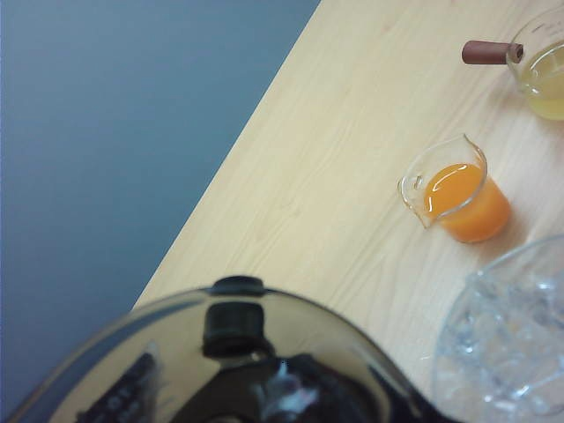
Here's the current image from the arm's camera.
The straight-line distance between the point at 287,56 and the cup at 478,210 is 0.470 metres.
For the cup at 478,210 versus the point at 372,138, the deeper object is the point at 372,138.
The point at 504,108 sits 0.339 metres from the camera.
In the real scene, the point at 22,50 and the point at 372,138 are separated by 0.453 metres, point to point.
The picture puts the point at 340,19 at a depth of 0.585 metres.
